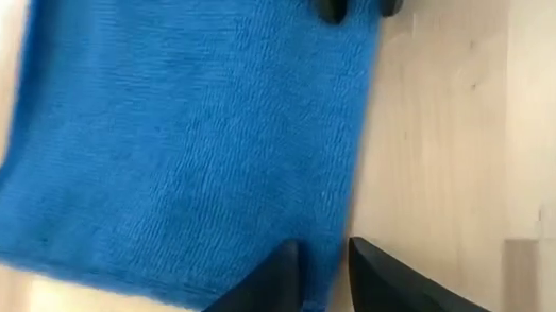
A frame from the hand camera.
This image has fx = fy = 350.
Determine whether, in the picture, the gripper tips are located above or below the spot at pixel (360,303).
The gripper tips appear above the spot at pixel (360,303) in the picture.

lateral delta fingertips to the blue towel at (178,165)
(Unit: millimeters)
50 mm left or so.

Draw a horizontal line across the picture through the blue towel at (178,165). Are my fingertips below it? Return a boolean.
True.

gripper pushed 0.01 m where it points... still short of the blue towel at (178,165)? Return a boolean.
true

